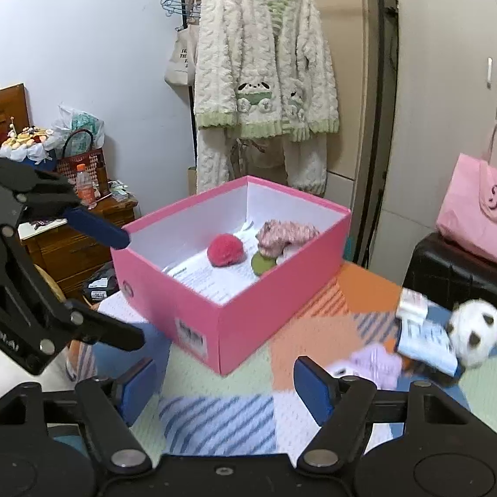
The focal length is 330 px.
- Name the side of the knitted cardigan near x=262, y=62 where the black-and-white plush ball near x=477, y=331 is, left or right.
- Right
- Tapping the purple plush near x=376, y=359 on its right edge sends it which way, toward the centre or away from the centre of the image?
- Toward the centre
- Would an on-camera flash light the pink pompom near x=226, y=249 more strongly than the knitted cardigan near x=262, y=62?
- Yes
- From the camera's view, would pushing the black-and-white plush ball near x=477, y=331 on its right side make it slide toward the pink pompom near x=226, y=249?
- Yes
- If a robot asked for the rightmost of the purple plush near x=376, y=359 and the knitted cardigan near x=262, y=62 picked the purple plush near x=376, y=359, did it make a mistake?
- No
